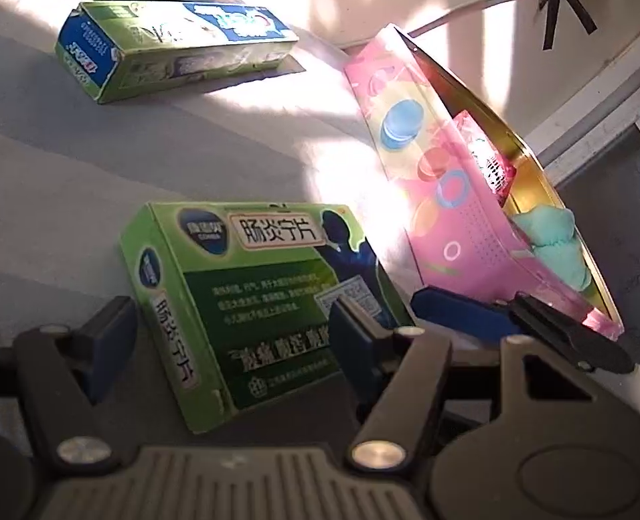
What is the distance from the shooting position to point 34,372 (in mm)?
78

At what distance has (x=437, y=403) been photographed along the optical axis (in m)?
0.082

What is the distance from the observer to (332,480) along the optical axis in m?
0.059

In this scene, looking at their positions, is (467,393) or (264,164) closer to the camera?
(467,393)

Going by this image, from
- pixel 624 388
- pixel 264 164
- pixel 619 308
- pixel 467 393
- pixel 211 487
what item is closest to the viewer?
pixel 211 487

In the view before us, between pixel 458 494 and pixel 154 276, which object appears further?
pixel 154 276

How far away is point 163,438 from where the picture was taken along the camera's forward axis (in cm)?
14.7

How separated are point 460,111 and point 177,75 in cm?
42.3

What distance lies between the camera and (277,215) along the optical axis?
205mm

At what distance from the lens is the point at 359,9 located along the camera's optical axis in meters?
0.497

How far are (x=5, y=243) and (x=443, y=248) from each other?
0.866 ft

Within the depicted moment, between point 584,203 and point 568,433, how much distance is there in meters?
0.821

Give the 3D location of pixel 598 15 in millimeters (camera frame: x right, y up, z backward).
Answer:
(430, 332, -592)

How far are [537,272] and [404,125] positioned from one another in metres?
0.163

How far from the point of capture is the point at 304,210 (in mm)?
221

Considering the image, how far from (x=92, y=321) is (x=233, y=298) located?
55 millimetres

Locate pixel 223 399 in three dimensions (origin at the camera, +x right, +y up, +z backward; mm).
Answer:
(-27, -42, -143)

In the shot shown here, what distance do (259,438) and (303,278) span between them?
2.49 inches

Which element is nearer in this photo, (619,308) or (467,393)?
(467,393)

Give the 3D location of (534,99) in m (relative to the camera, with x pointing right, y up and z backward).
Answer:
(0.351, 0.239, -0.717)

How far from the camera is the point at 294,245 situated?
0.664ft

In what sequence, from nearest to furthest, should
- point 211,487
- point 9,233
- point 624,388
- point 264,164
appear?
point 211,487
point 9,233
point 624,388
point 264,164

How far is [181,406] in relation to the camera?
0.503ft
